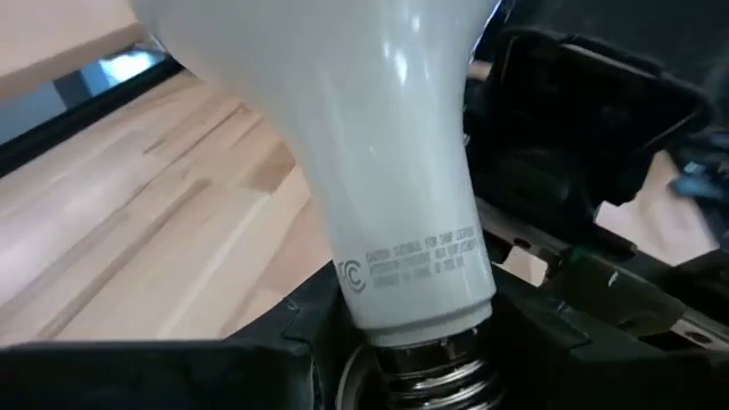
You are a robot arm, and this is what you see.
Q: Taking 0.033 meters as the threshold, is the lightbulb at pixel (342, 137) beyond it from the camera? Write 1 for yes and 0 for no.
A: 1
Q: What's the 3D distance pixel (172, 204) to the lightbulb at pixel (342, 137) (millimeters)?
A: 355 millimeters
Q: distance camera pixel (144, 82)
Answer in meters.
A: 0.548 meters
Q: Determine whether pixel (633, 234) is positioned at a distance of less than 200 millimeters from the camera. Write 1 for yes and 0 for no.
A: 0
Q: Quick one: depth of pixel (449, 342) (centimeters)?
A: 7.6 centimeters
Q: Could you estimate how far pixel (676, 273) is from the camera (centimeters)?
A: 12.1 centimeters
